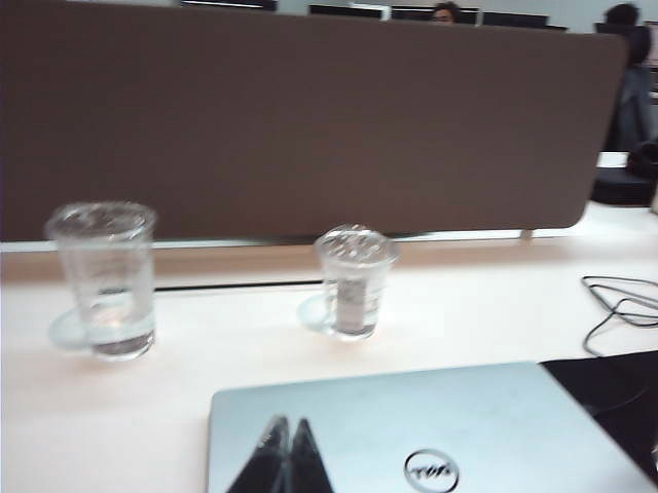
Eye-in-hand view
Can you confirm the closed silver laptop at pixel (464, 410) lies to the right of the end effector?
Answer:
Yes.
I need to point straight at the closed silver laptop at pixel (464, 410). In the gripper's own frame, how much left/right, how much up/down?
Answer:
Right 0.119 m; down 0.247 m.
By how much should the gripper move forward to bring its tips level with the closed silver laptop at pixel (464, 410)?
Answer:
0.229 m.
